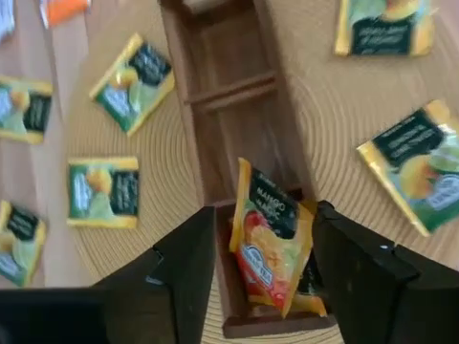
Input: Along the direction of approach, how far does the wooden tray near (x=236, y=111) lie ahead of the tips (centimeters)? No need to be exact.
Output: Around 16 centimeters to go.
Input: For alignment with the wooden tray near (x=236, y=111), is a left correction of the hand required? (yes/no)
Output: Yes.
